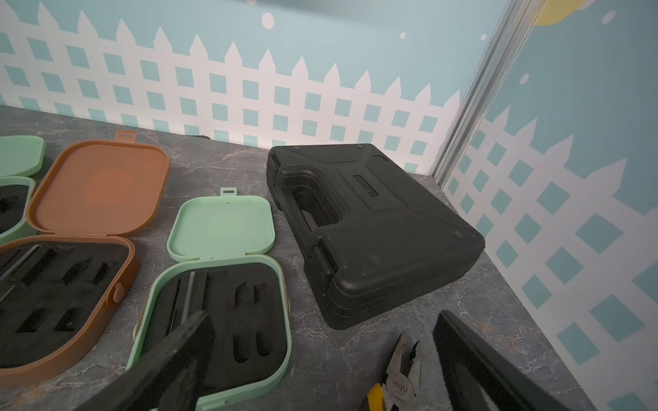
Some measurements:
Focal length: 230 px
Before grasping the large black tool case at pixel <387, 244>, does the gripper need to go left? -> no
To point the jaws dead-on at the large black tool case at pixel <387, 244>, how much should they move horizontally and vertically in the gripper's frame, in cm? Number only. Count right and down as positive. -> 5.8, 4.4
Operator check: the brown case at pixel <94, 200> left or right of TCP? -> left
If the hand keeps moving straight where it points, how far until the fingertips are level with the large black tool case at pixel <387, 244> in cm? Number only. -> 11.4
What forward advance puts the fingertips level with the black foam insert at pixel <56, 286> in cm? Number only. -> 7.4
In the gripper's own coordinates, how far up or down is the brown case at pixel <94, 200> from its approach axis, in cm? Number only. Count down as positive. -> 2.0
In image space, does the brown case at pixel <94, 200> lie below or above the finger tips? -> above
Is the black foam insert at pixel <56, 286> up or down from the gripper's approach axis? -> down
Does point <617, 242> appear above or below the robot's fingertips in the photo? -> above
